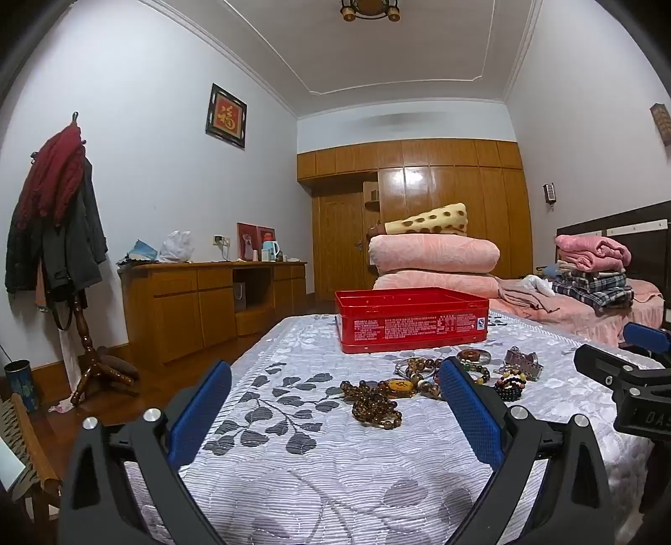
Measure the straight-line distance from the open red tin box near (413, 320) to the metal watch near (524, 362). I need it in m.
0.17 m
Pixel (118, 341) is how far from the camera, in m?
1.32 m
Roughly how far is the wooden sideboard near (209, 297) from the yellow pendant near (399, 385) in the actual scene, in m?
1.75 m
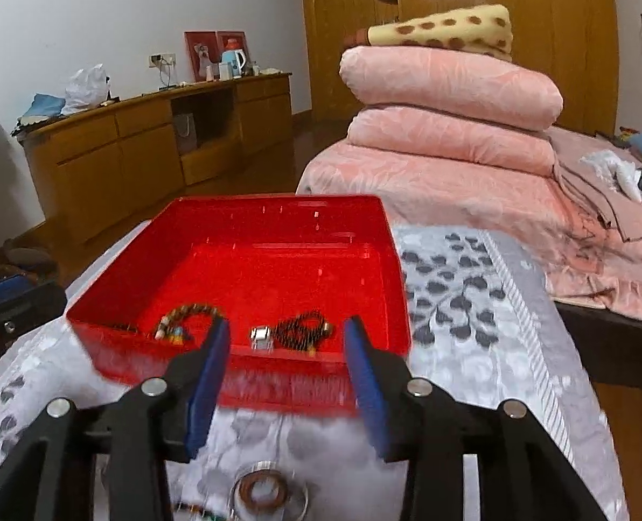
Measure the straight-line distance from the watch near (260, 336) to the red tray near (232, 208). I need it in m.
0.17 m
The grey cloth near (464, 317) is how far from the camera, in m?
0.29 m
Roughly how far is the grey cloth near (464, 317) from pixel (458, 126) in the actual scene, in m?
0.69 m
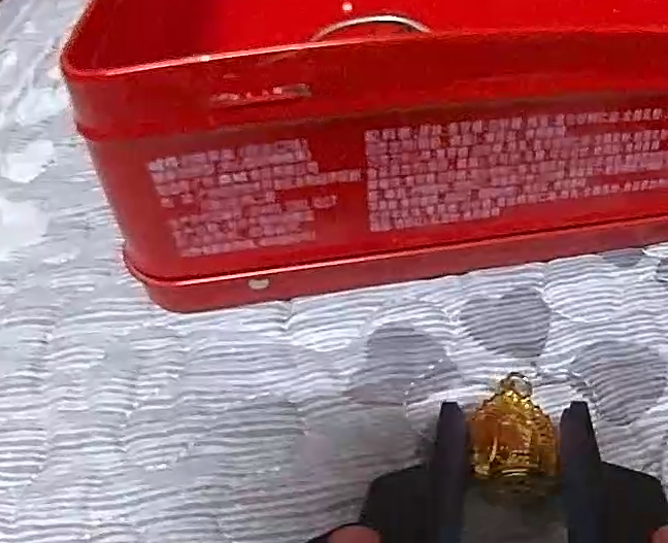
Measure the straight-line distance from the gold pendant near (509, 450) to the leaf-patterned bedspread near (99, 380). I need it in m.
0.10 m
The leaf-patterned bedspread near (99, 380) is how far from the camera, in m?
0.15 m
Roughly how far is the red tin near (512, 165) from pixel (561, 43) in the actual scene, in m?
0.03 m
